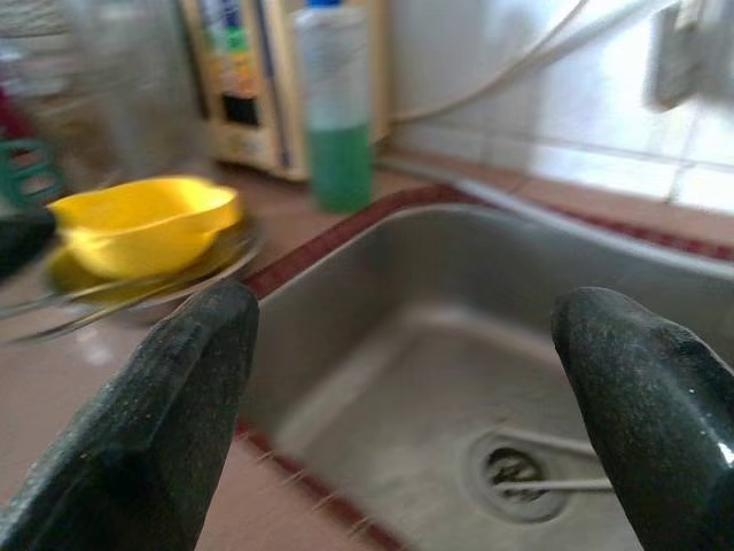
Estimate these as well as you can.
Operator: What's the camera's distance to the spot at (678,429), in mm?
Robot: Approximately 63 millimeters
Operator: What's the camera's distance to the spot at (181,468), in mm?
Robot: Approximately 64 millimeters
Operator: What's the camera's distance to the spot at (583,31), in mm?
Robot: Approximately 398 millimeters
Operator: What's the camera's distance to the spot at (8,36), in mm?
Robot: Approximately 393 millimeters
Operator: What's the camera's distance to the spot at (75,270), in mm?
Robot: Approximately 322 millimeters
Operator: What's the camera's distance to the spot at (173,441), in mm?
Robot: Approximately 62 millimeters
